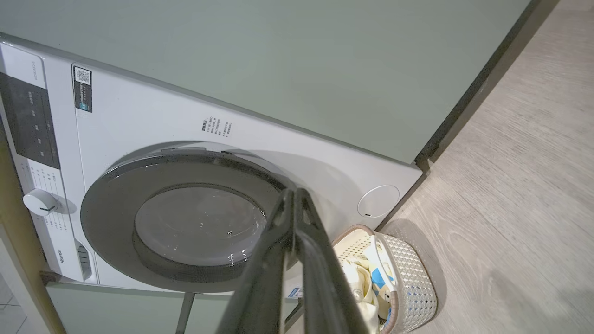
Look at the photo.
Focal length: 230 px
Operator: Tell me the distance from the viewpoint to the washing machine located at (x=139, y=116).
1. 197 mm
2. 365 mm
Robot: 2.
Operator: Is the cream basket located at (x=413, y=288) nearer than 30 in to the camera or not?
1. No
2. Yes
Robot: 2.
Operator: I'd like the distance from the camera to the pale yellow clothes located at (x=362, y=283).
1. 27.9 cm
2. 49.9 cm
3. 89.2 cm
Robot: 2.
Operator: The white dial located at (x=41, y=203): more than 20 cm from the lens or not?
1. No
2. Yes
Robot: 2.
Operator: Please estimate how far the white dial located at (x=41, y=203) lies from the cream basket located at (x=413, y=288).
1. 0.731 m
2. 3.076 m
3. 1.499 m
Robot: 1.
